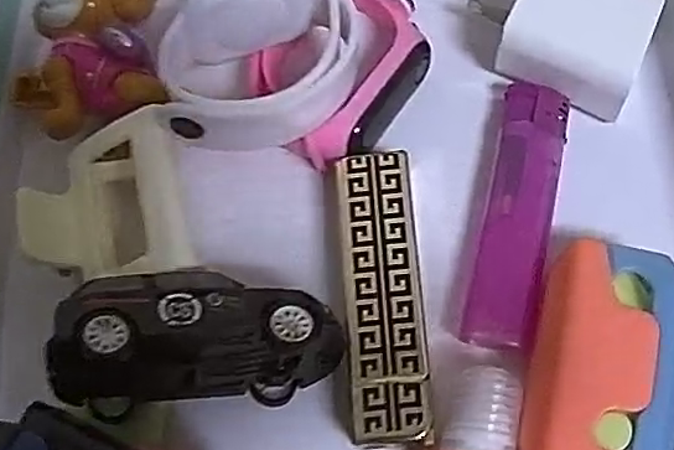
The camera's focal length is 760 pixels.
Which side of the black toy car, right or left in the camera view, faces away from the purple lighter? Answer: left
Splitting the picture with one vertical line so the purple lighter and the pink watch land on different sides, which side gets the pink watch: right or left? Answer: left
To push the pink watch away from the black toy car, which side of the pink watch does my hand go on, left or right, from the camera's view? Answer: left
To crop the pink watch out of the photo while keeping the black toy car, which edge should you trim from: bottom or top? Answer: top
